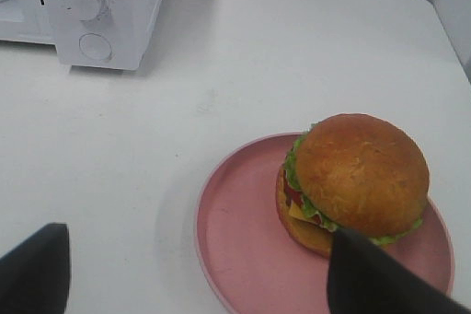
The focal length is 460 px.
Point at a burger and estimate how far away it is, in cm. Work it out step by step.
Position in the image: (354, 173)
Opposite edges: (276, 197), (426, 166)
Size in the image = √((426 - 276)² + (197 - 166)²) = 153 px
True size ≈ 11.9 cm
Depth = focal length · true size / size in the image = 460 · 11.9 / 153 = 35.8 cm
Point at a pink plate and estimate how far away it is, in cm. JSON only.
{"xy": [266, 279], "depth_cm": 36.9}
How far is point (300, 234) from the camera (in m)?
0.377
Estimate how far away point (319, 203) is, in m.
0.344
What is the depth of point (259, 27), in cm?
61.9
